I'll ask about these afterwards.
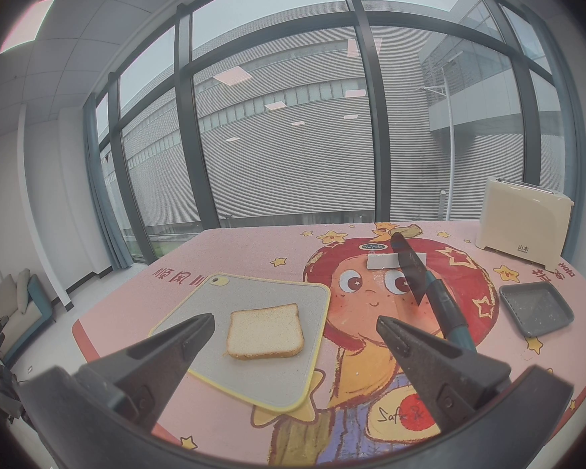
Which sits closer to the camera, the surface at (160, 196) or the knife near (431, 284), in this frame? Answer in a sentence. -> Of the two, the surface at (160, 196) and the knife near (431, 284), the one nearest the camera is the knife near (431, 284).
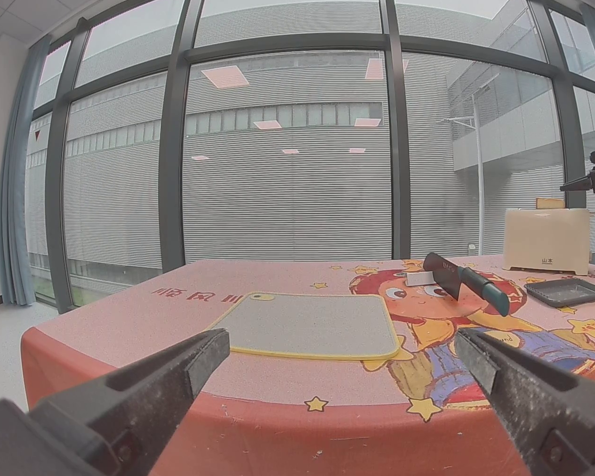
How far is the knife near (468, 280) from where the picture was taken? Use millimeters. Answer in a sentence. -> From where the picture was taken, the knife near (468, 280) is about 328 millimeters away.
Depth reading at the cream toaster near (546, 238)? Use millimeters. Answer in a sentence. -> The photo places the cream toaster near (546, 238) at a depth of 411 millimeters.
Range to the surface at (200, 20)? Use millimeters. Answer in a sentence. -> From where the picture was taken, the surface at (200, 20) is about 1466 millimeters away.
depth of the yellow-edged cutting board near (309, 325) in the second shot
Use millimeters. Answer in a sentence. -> Seen from the camera, the yellow-edged cutting board near (309, 325) in the second shot lies at a depth of 349 millimeters.
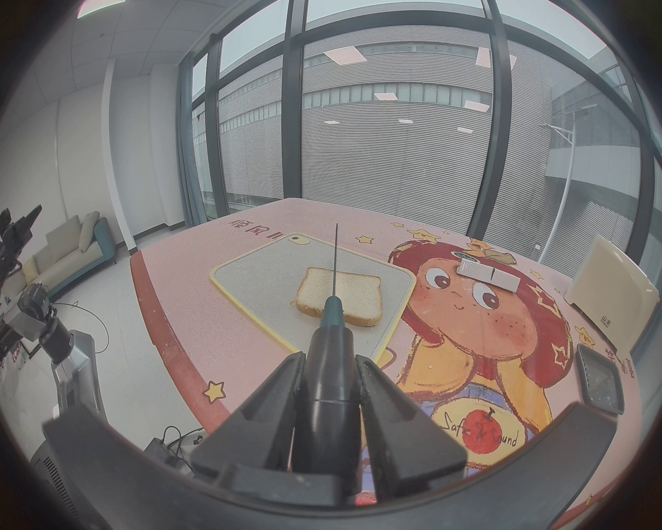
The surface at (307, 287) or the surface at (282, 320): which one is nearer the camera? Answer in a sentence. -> Between the surface at (307, 287) and the surface at (282, 320), the one more in the foreground is the surface at (282, 320).
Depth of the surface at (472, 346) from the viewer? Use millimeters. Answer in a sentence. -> The estimated depth of the surface at (472, 346) from the camera is 152 millimeters.
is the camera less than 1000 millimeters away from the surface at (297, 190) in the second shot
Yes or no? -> no
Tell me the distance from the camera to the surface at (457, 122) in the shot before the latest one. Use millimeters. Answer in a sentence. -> Measured from the camera, the surface at (457, 122) in the shot before the latest one is 1260 millimeters away.
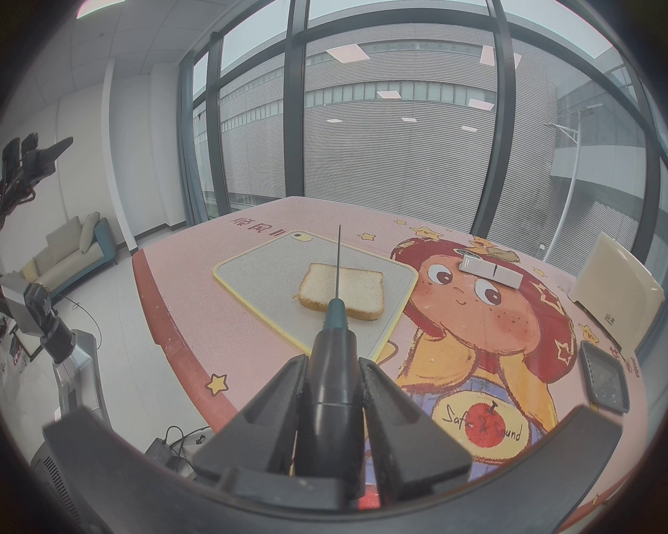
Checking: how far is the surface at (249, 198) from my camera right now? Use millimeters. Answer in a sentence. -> Relative to the camera, the surface at (249, 198) sits at a depth of 2053 millimeters.
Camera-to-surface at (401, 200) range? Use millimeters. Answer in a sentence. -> Looking through the camera, the surface at (401, 200) is about 1203 millimeters away.
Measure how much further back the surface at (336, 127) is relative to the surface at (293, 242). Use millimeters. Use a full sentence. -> The distance from the camera to the surface at (336, 127) minus the distance to the surface at (293, 242) comes out to 846 millimeters.
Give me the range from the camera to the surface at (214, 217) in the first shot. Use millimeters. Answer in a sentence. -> The surface at (214, 217) in the first shot lies at roughly 1562 millimeters from the camera.
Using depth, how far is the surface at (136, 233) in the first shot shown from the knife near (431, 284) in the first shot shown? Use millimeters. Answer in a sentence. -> From the surface at (136, 233) in the first shot shown to the knife near (431, 284) in the first shot shown it is 2968 millimeters.
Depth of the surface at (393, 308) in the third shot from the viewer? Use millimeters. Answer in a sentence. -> The camera is separated from the surface at (393, 308) in the third shot by 200 millimeters.
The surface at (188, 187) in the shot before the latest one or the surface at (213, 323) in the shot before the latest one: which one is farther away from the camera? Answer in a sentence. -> Given the surface at (188, 187) in the shot before the latest one and the surface at (213, 323) in the shot before the latest one, the farther one from the lens is the surface at (188, 187) in the shot before the latest one.
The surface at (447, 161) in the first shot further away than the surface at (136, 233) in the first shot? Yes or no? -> no
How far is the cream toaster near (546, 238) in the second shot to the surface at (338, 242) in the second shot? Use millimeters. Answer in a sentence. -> Measured in 3D, the distance from the cream toaster near (546, 238) in the second shot to the surface at (338, 242) in the second shot is 1156 millimeters.
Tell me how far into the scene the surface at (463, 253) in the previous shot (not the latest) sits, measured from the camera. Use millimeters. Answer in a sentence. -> The distance between the lens and the surface at (463, 253) in the previous shot (not the latest) is 343 millimeters.
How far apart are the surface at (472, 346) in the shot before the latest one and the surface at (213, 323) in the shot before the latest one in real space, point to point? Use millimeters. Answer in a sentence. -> The distance of the surface at (472, 346) in the shot before the latest one from the surface at (213, 323) in the shot before the latest one is about 284 millimeters.
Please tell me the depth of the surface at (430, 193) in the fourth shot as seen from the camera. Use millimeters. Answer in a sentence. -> Seen from the camera, the surface at (430, 193) in the fourth shot lies at a depth of 1071 millimeters.
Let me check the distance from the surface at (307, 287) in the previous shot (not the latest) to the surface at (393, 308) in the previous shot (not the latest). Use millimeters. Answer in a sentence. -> The vector from the surface at (307, 287) in the previous shot (not the latest) to the surface at (393, 308) in the previous shot (not the latest) has a length of 104 millimeters.
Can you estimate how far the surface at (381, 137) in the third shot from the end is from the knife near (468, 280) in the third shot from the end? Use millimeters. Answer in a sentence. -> Taking depth into account, the knife near (468, 280) in the third shot from the end and the surface at (381, 137) in the third shot from the end are 1295 millimeters apart.
